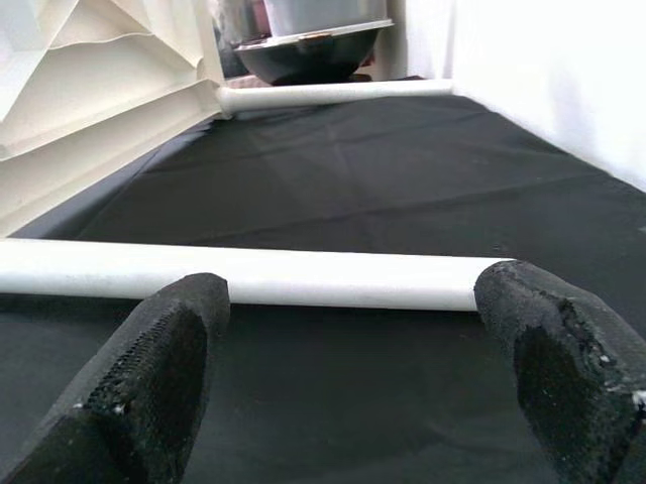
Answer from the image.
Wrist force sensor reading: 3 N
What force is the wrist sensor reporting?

The wrist sensor is reporting 3 N.

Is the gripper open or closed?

The gripper is open.

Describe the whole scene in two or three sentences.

Two dark, rough-textured gripper fingers reach in from the bottom corners over a surface covered in black material. A white tube lies across the surface near the fingertips, and another white tube lies farther back. A cream-coloured ribbed panel stands on the left, a white wall-like surface is on the right, and a dark bowl-shaped object is at the back.

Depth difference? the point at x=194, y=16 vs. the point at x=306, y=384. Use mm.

435

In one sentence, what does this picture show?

It shows a gripper's view of a black-covered surface with white tubes lying across it and some containers in the background.

